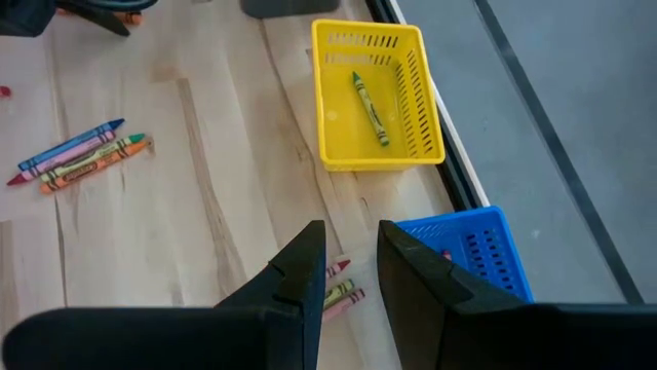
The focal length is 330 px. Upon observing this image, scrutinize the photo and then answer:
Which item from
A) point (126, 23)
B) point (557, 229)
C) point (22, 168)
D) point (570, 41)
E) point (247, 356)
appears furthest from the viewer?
point (570, 41)

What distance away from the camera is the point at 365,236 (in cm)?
32.3

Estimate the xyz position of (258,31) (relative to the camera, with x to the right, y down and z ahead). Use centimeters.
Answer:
(-8.1, -17.5, 37.9)

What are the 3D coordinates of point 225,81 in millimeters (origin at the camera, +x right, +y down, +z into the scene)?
(-110, -109, 352)

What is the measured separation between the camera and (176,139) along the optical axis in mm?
324

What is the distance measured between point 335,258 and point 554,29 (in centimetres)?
195.1

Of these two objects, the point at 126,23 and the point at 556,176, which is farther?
the point at 556,176

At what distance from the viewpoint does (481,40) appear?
1551 millimetres

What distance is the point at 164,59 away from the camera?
350 millimetres

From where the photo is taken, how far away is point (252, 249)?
30.3 cm

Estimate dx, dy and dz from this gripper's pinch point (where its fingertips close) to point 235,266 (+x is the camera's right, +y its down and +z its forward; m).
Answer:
(-0.094, 0.054, 0.187)

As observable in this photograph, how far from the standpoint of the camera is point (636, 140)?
4.971 ft

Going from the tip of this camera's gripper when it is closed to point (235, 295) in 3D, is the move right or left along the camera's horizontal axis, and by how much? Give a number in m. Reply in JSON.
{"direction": "left", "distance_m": 0.028}

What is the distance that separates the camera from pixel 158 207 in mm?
302

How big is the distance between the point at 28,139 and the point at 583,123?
187.3cm

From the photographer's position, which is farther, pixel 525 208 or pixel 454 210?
pixel 525 208

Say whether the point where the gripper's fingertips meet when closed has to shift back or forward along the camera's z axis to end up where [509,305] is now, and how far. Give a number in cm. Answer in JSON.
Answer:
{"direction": "back", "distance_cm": 5.1}

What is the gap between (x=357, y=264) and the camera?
31.3 cm

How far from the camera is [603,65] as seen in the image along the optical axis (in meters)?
1.633

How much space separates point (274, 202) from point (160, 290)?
0.400ft

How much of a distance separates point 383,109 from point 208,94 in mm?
186

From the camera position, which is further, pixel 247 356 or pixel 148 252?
pixel 148 252

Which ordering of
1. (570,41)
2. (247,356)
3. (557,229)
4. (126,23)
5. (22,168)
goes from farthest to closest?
(570,41) > (557,229) > (126,23) > (22,168) > (247,356)

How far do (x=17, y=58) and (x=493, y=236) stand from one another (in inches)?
19.05

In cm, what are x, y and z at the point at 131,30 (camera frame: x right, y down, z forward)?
(-21.2, -16.6, 35.5)

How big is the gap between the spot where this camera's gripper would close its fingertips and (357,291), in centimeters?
20.8

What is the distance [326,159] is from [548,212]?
53.74 inches
